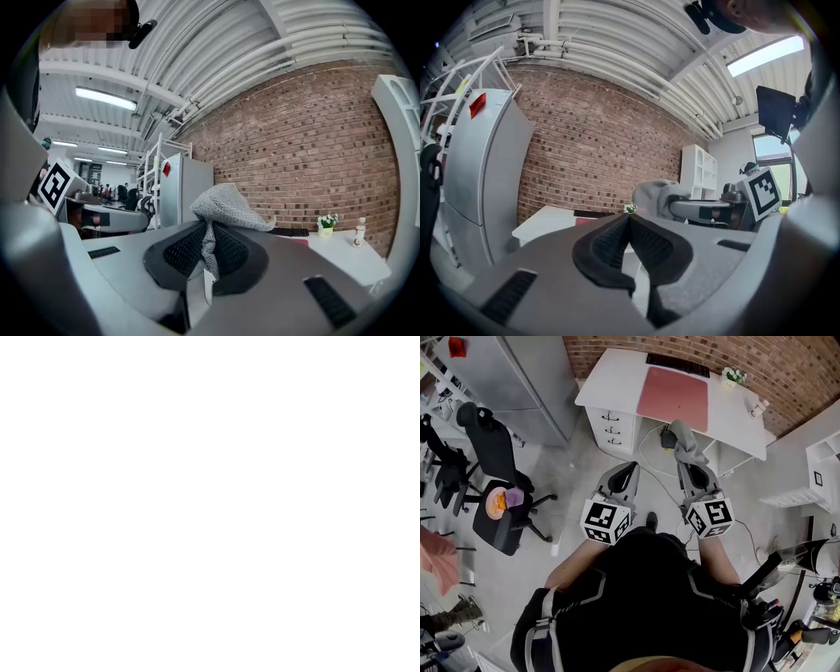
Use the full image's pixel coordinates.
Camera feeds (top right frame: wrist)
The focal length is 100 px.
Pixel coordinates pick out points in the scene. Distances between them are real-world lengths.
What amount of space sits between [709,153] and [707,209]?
9.691ft

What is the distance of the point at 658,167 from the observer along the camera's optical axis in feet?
4.73

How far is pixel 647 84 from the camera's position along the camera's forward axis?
115.4 cm

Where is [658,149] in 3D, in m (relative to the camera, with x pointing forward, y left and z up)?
(1.474, -0.475, 0.247)

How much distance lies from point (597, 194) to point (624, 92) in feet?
4.88

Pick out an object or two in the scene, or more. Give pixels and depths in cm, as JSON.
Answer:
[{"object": "cloth", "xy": [653, 196], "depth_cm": 20.5}]

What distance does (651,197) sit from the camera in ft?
0.68

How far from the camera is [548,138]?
33.95 inches

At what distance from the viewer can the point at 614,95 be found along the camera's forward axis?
1.22 m

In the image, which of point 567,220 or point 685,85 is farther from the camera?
point 685,85

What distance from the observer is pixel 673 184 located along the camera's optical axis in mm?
184

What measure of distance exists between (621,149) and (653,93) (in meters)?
1.06

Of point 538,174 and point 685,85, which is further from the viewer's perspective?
point 685,85

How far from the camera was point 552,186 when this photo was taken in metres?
0.86

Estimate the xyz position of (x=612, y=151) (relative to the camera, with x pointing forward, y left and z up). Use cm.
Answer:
(115.9, 19.7, 16.7)

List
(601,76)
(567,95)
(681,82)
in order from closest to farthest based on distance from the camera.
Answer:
(567,95)
(601,76)
(681,82)

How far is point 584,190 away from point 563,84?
1371 mm

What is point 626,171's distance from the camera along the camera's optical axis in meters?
1.22
